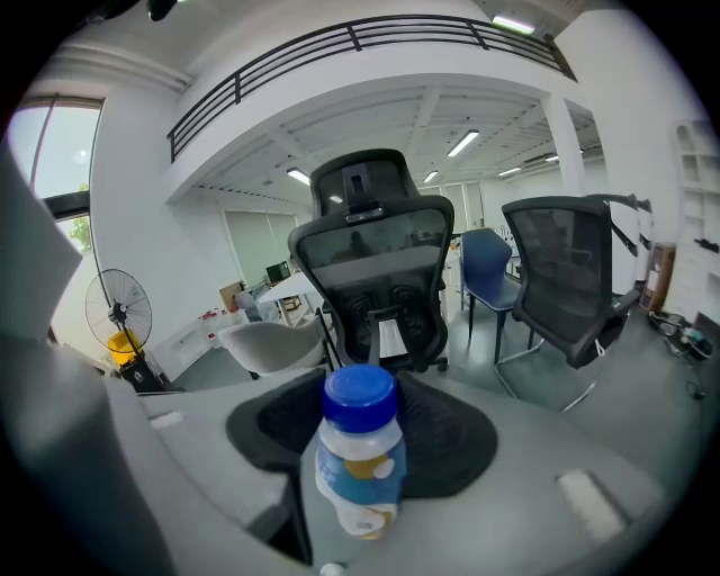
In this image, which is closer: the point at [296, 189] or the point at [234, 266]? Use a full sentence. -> Weighing the point at [296, 189] against the point at [234, 266] for camera distance, the nearer is the point at [234, 266].
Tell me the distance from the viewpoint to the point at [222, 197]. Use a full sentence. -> The point at [222, 197] sits 2.72 metres from the camera.
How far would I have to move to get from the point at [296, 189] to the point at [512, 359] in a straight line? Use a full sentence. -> The direct distance between the point at [296, 189] and the point at [512, 359] works out to 5.47 metres.
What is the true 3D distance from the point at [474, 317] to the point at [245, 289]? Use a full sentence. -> Measured point to point, the point at [474, 317] and the point at [245, 289] are 3.73 metres apart.
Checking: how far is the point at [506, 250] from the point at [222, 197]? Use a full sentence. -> The Euclidean distance from the point at [506, 250] to the point at [222, 197] measures 4.63 metres.
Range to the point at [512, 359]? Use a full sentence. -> The image puts the point at [512, 359] at a depth of 0.87 metres.
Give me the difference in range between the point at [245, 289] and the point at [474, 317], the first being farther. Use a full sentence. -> Compared with the point at [474, 317], the point at [245, 289] is farther from the lens by 1.51 metres.
